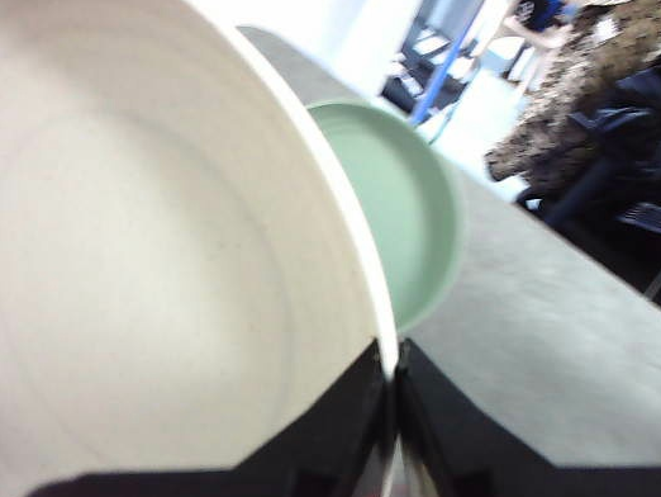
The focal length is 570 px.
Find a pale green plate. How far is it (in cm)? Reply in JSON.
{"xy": [405, 189], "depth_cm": 46.8}
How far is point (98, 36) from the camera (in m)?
0.14
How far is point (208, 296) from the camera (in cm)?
16.0
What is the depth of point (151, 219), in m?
0.16
